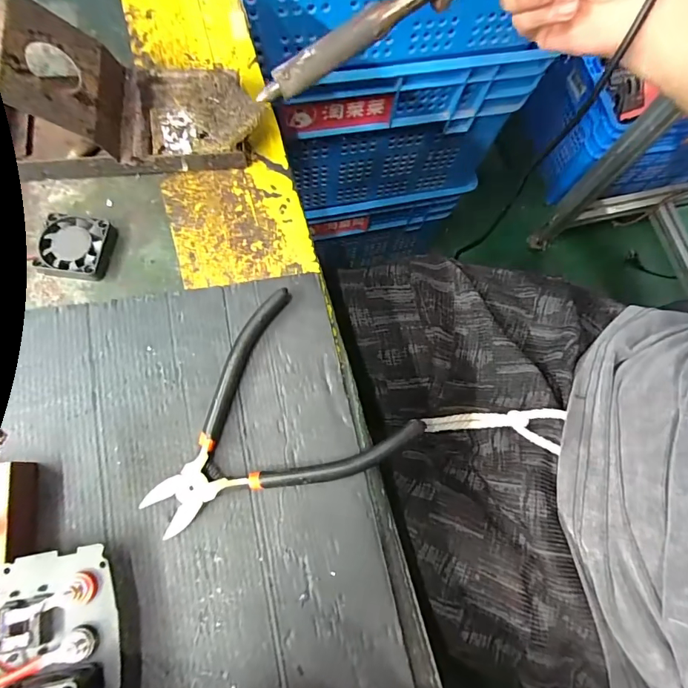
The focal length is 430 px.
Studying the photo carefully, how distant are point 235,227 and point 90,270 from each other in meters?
0.10

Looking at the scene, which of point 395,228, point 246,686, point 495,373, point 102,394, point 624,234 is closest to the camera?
point 246,686

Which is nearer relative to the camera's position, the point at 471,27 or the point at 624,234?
the point at 471,27

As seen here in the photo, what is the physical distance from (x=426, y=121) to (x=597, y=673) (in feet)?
2.09

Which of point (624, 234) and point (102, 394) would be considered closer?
point (102, 394)

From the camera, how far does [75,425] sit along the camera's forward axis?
252 millimetres

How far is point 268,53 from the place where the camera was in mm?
476

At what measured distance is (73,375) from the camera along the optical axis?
0.852 ft

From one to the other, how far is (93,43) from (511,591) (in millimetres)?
452

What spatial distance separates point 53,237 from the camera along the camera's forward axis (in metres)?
0.28

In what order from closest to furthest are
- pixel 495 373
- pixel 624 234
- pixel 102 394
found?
pixel 102 394, pixel 495 373, pixel 624 234

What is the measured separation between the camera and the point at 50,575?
0.697ft

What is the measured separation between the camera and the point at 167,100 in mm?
313

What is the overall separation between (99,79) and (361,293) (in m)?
0.26

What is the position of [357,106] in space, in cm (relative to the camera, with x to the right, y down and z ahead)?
(1.8, -31.4, 56.8)

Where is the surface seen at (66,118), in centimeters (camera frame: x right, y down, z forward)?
(-16.0, -12.9, 24.9)

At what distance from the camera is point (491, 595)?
0.998 ft

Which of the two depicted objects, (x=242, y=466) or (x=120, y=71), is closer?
(x=242, y=466)

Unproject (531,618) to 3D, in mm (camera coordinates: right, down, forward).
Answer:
(132, 193, 297)

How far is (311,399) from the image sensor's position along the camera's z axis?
0.868 feet

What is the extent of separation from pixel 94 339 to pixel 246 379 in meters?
0.10

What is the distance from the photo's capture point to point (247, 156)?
31.4 cm

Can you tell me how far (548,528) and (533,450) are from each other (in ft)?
0.18
